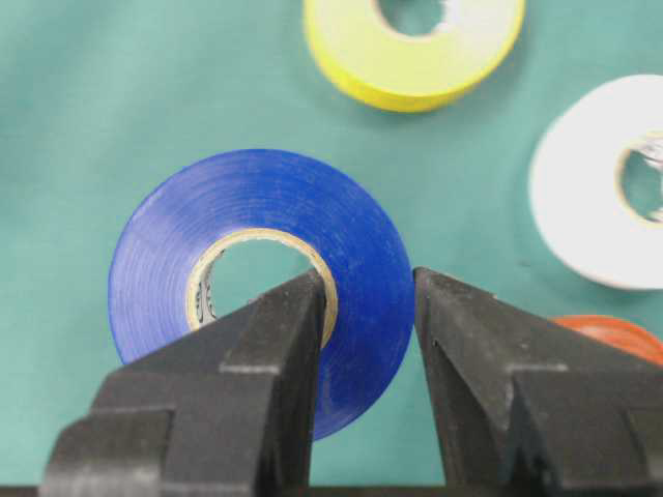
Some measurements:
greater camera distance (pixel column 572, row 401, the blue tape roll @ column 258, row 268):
blue tape roll @ column 258, row 268
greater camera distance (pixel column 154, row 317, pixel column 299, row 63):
pixel column 299, row 63
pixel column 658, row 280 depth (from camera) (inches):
9
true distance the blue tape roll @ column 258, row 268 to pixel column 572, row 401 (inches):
7
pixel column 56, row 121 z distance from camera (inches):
9
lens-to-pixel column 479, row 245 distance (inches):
10
